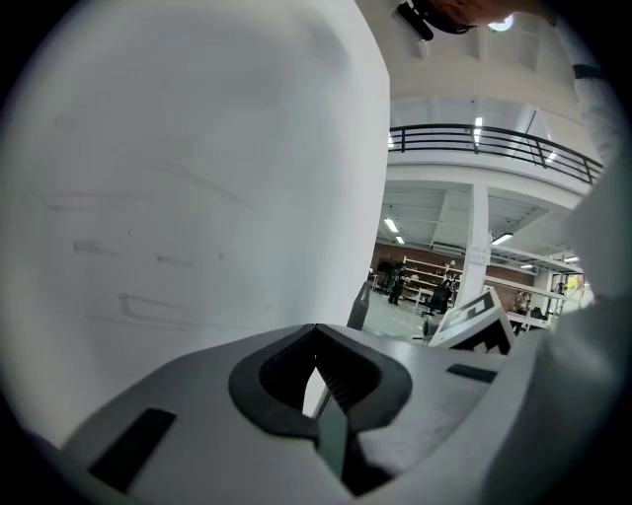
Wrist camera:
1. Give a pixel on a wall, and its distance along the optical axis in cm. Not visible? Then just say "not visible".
x=197, y=178, 10.4 cm
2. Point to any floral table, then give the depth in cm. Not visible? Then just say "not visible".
not visible
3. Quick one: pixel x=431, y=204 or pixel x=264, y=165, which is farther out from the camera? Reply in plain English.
Of pixel x=264, y=165 and pixel x=431, y=204, the one sitting further away is pixel x=431, y=204.
